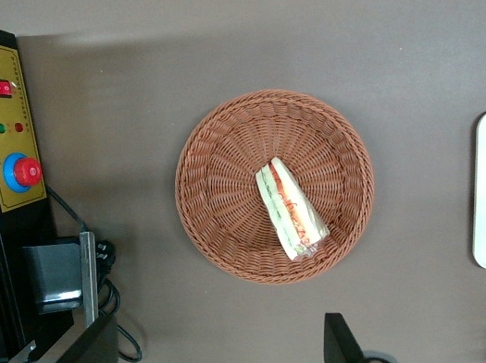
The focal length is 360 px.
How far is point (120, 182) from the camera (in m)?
0.59
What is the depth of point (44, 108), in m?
0.57
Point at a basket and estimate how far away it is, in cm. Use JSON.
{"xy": [215, 156], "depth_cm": 56.3}
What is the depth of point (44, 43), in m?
0.55
